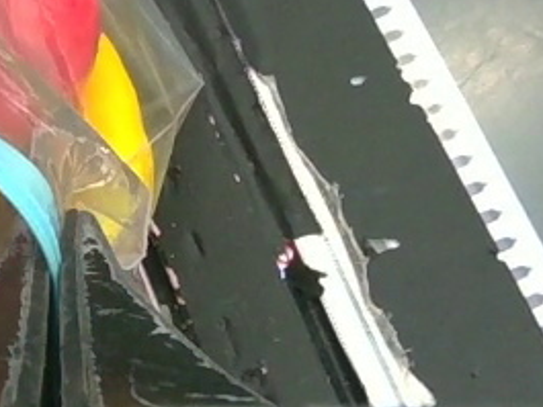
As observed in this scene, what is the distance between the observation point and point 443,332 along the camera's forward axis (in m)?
0.337

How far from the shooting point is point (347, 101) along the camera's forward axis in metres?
0.350

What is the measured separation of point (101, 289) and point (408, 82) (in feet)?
0.866

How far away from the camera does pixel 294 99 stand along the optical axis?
13.78 inches

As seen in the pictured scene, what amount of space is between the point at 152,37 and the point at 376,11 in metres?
0.088

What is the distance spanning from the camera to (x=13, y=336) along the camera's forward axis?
0.090m

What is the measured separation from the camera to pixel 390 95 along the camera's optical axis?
0.350 metres

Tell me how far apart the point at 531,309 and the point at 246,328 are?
9.8 centimetres

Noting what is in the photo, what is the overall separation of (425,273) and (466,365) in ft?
0.110

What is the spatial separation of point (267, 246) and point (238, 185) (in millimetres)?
26

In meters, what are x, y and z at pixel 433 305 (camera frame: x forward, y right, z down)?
(0.339, 0.054, 0.035)

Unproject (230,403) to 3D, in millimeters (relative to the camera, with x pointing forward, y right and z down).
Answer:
(76, -4, 16)

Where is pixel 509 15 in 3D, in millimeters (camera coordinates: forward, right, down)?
(358, 87, -72)

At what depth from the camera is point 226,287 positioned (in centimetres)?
34.0

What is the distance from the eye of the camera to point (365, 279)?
0.338m

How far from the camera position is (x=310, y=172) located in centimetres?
34.7

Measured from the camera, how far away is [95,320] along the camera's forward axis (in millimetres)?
96

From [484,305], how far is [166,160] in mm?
124
